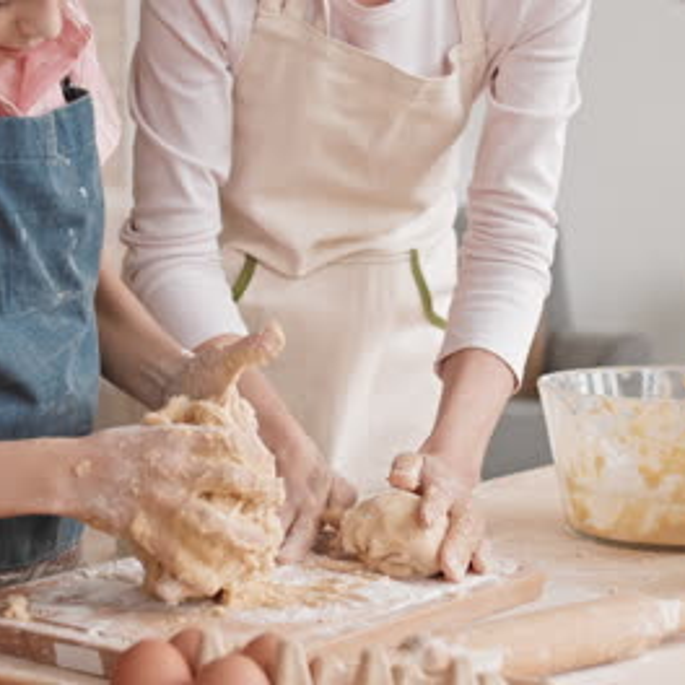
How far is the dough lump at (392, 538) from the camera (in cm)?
137.1
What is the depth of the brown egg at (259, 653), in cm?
93.5
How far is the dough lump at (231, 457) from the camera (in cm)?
124.7
